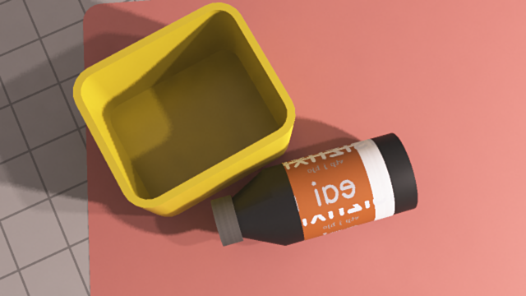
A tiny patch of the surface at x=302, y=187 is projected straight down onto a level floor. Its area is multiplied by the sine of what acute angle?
79°.
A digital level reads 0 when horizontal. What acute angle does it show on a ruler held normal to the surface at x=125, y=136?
90°.
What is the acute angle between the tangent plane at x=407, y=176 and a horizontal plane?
13°.
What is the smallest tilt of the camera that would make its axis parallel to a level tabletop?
80°.
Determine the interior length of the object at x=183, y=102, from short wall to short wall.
9.8 centimeters.
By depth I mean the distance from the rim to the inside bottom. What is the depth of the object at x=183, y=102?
7.2 centimeters.
